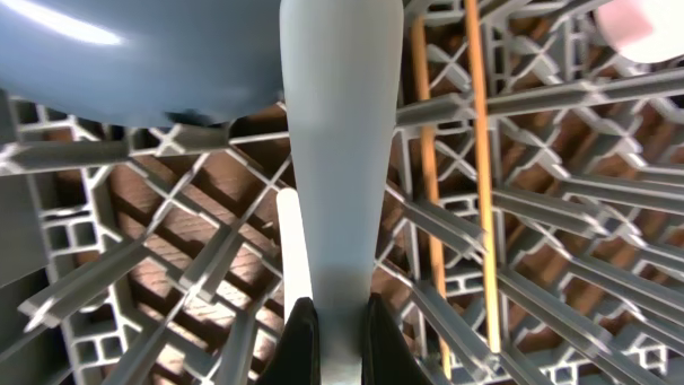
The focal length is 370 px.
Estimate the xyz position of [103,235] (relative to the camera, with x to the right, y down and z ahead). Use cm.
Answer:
(-12.9, 2.3, 19.7)

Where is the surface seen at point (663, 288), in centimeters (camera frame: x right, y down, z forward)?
(18.0, 5.4, 20.3)

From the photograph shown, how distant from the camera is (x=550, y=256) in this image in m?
0.249

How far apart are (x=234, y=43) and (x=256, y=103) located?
0.102 feet

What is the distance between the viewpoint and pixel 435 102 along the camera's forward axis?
156mm

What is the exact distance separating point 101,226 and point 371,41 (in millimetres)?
193

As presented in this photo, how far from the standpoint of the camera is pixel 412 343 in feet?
0.795

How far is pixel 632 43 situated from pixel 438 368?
22.3 centimetres

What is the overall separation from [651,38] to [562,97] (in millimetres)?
92

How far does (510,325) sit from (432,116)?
0.172 m

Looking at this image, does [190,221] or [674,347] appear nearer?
[190,221]

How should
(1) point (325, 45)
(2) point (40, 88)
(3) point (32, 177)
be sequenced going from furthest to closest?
(3) point (32, 177) > (2) point (40, 88) > (1) point (325, 45)

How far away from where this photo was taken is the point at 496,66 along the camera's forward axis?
0.733 ft

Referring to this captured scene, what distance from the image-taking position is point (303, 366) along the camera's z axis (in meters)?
0.061

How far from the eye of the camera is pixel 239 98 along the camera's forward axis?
5.65 inches

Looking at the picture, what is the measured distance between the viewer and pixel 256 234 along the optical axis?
224mm

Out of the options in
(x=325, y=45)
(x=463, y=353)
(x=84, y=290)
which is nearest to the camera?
(x=325, y=45)

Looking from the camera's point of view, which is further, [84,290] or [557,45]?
[557,45]

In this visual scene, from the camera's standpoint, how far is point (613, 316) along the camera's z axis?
25.4 cm

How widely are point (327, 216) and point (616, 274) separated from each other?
22.2 centimetres

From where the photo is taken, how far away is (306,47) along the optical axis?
0.065m

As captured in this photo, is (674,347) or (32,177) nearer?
(32,177)

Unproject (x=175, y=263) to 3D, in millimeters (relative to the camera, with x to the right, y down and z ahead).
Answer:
(-101, 43, 222)
